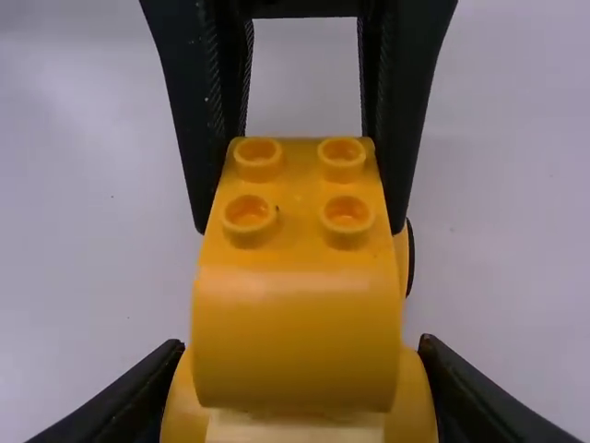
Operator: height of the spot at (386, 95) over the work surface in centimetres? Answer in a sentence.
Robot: Measured up from the work surface, the spot at (386, 95) is at 7.2 centimeters.
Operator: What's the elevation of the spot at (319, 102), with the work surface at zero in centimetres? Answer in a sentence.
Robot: The spot at (319, 102) is 0.0 centimeters above the work surface.
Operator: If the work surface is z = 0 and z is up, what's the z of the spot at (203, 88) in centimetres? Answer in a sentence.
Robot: Relative to the work surface, the height of the spot at (203, 88) is 7.4 centimeters.
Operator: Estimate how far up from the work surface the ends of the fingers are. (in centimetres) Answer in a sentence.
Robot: To bring its tips level with the work surface, the hand must descend 1.5 centimeters.
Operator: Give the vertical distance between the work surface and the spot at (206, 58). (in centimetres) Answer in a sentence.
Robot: Measured up from the work surface, the spot at (206, 58) is at 7.8 centimeters.
